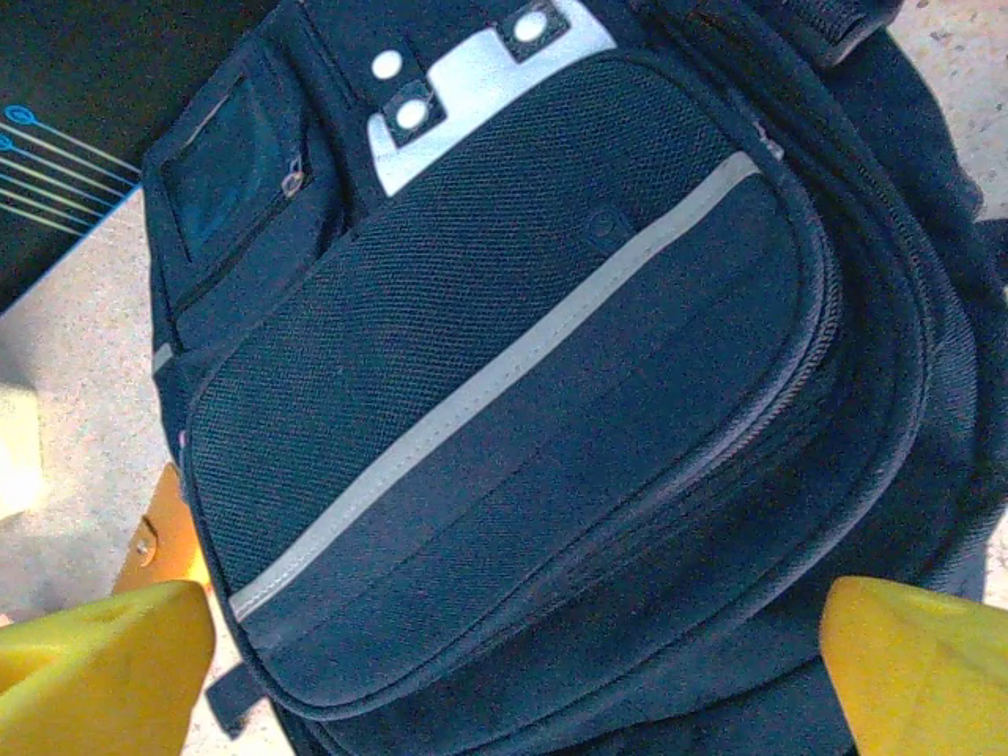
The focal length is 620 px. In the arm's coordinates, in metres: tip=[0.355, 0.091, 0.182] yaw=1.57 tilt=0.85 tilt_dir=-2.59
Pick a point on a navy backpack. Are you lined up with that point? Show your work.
Navy backpack: at (520, 378)
Going straight down, the gripper lands at: (682, 575)
Error right in the image ~ -0.040 m
Error up in the image ~ 0.057 m
Image right, in the arm's axes = (cos(yaw), sin(yaw)) = (cos(1.57), sin(1.57)) = (0.001, 1.000)
Image up, in the arm's axes = (-sin(yaw), cos(yaw)) = (-1.000, 0.001)
Move = error right * image right + error up * image up = -0.040 * (0.001, 1.000) + 0.057 * (-1.000, 0.001) = (-0.057, -0.040) m
Goal = tip + move = (0.355, 0.091) + (-0.057, -0.040) = (0.298, 0.051) m
Length of the move = sqrt((-0.057)**2 + (-0.040)**2) = 0.070 m
Lined up (within 0.02 m)? 0.070 >= 0.02, so no
